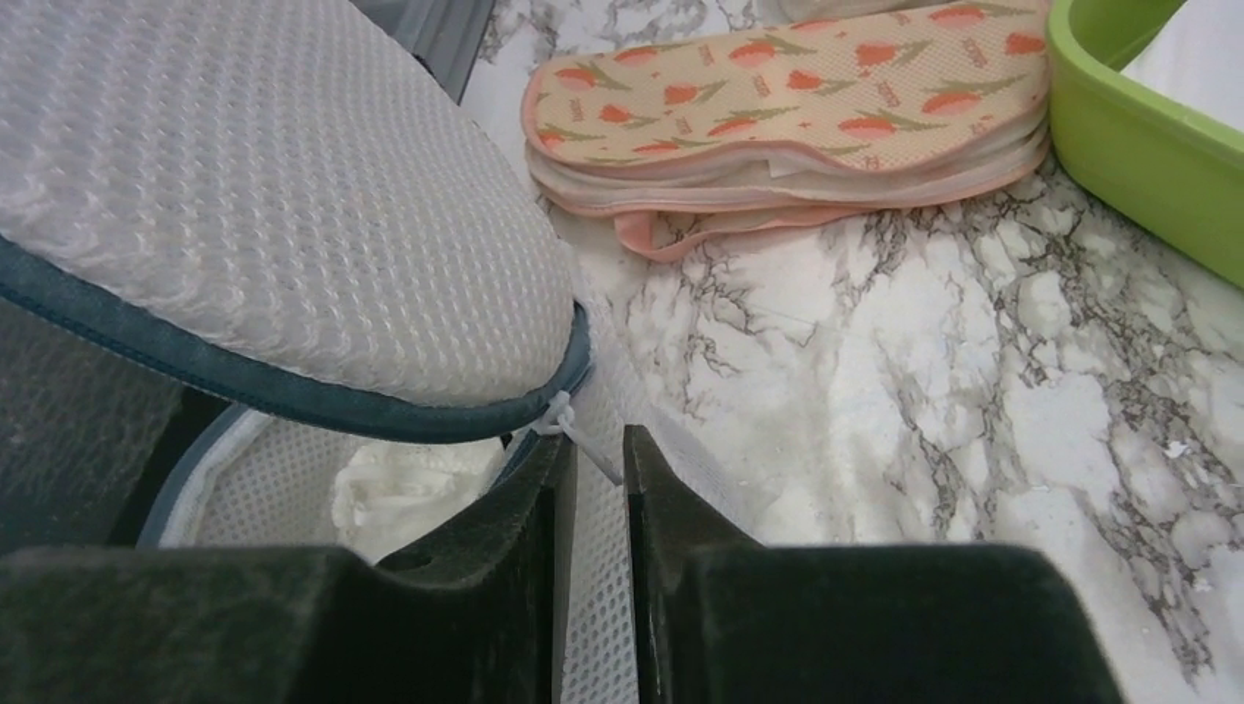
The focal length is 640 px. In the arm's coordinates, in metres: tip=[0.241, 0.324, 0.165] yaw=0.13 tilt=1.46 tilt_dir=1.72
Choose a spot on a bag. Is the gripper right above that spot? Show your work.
Bag: pixel (797, 125)
Spot straight below the gripper: (676, 589)
Error right in the picture ≈ 0.088 m
Error up in the picture ≈ 0.241 m
Picture right, in the arm's axes = (cos(yaw), sin(yaw)) = (cos(0.13), sin(0.13)) = (0.992, 0.130)
Picture up, in the arm's axes = (-sin(yaw), cos(yaw)) = (-0.130, 0.992)
Move = error right × picture right + error up × picture up = 0.088 × (0.992, 0.130) + 0.241 × (-0.130, 0.992) = (0.056, 0.251) m
New position = tip + move = (0.241, 0.324) + (0.056, 0.251) = (0.297, 0.575) m
Length of the move = √(0.056² + 0.251²) = 0.257 m
Lined up (within 0.02 m)? 0.257 ≥ 0.02, so no
